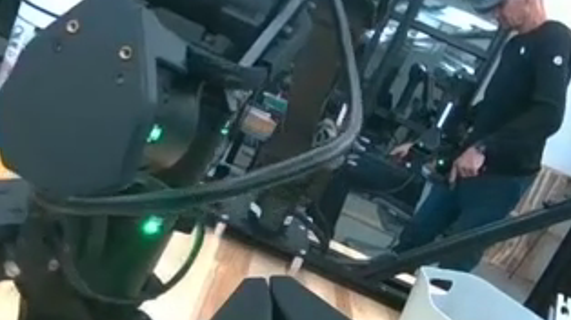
* **lens-to-pixel column 59, row 275 distance:** 24.4 cm.
* **est. distance pixel column 6, row 250 to pixel column 213, row 262:** 41.5 cm.
* **pixel column 6, row 250 distance to camera:** 24.1 cm.
